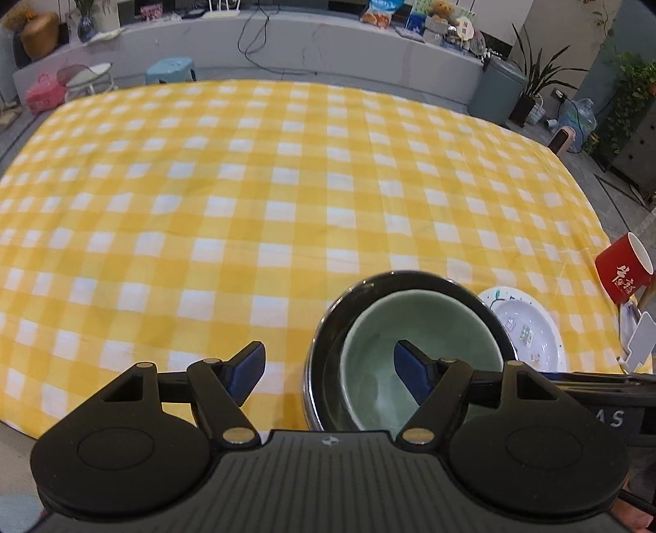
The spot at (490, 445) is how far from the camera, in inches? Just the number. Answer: 2.0
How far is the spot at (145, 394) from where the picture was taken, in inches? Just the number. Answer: 2.7
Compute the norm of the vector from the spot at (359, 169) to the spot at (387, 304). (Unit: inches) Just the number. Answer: 10.2
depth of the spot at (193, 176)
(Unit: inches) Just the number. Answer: 12.9
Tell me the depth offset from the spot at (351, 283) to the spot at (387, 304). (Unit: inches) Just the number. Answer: -4.8
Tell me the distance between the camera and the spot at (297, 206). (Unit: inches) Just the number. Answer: 12.8
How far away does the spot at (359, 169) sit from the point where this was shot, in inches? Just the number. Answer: 14.8
